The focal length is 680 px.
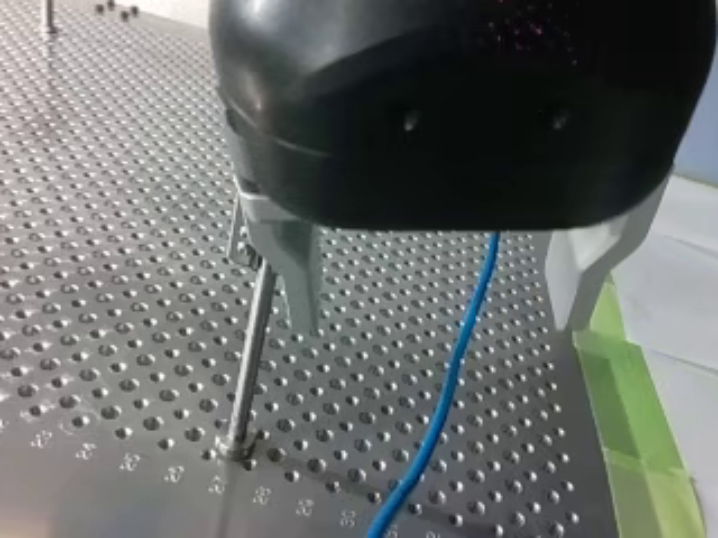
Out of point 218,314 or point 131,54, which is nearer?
point 218,314

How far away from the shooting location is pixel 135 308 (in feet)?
1.302

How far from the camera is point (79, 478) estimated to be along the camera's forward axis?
0.958ft

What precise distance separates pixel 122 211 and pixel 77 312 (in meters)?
0.116

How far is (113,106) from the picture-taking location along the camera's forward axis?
614 millimetres

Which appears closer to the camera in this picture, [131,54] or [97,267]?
[97,267]

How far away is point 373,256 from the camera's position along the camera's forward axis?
50.1 cm

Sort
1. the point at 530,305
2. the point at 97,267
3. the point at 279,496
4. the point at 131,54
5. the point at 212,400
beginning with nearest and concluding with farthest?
the point at 279,496 < the point at 212,400 < the point at 97,267 < the point at 530,305 < the point at 131,54

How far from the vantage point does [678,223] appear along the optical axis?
2.364 ft

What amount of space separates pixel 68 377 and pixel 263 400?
0.095m

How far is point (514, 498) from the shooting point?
335mm

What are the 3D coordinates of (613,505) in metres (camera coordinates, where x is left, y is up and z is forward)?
(-0.132, -0.123, 0.347)

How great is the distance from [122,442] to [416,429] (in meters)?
0.146

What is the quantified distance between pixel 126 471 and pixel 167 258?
0.171 metres

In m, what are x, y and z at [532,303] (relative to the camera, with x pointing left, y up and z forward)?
(-0.128, -0.026, 0.497)

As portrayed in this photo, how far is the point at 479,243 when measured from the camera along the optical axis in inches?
21.93

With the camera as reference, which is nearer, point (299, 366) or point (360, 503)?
point (360, 503)

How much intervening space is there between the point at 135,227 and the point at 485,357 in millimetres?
246

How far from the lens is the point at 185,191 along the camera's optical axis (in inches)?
20.43

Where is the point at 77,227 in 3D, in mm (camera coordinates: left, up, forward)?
(180, 26, 447)

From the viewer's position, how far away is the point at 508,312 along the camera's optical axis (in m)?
0.477

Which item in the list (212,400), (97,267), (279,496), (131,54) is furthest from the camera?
(131,54)
